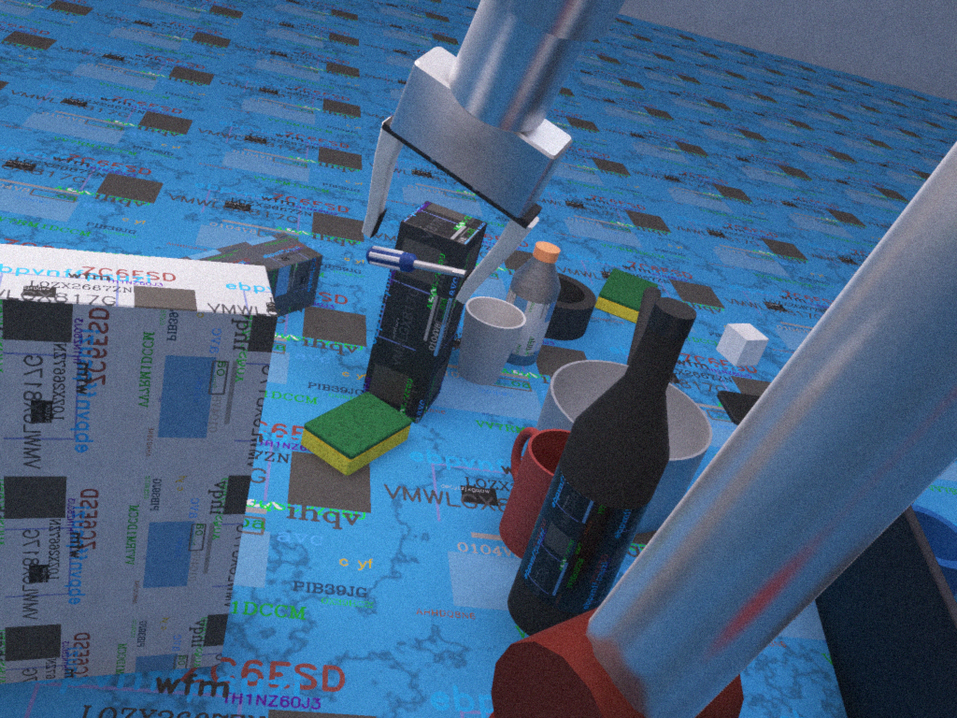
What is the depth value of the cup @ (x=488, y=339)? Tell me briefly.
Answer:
Approximately 102.3 cm.
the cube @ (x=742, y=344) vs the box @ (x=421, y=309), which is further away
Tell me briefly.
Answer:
Probably the cube.
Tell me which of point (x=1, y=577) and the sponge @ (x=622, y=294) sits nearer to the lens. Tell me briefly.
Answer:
Point (x=1, y=577) sits closer.
